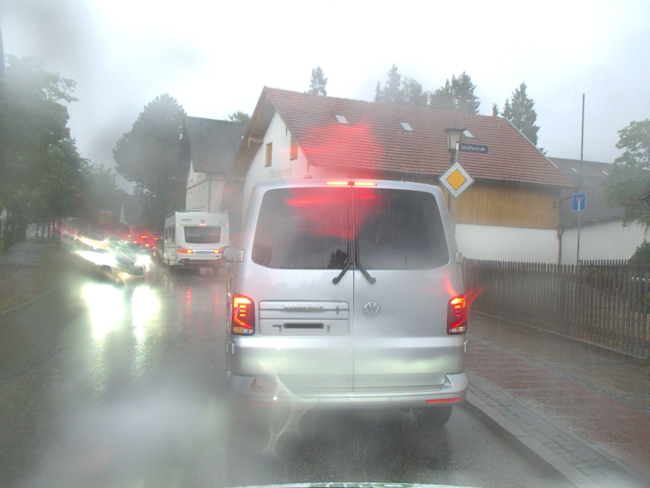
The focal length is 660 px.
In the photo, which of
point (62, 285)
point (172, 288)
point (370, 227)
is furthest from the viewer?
point (172, 288)

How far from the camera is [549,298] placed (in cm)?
1043

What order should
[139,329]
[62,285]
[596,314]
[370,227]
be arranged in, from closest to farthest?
[370,227] < [596,314] < [139,329] < [62,285]

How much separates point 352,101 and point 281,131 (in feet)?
14.9

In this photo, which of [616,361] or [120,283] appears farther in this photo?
[120,283]

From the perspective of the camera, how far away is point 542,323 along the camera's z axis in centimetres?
1071

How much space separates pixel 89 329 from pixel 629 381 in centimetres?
844

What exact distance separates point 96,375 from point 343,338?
4.03 meters

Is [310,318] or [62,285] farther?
[62,285]

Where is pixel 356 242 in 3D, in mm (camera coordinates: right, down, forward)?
(228, -9, 4728)

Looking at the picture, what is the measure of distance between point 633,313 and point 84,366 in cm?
686

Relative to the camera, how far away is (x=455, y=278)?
15.8 ft

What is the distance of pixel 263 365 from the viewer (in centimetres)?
463

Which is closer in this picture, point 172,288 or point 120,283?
point 120,283

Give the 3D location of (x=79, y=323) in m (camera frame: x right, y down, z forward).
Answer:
(-4.42, 1.36, 11.82)

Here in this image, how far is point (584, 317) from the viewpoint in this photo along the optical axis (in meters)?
9.36

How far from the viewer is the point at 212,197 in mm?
55806

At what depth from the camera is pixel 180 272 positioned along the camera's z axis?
27.3m

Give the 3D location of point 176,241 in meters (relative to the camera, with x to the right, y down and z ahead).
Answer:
(-6.17, -0.11, 27.30)

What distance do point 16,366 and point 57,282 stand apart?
13187 millimetres

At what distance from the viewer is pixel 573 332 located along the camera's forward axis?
9707 millimetres

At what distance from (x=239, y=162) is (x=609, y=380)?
35.5 metres

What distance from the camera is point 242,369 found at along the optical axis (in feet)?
15.3
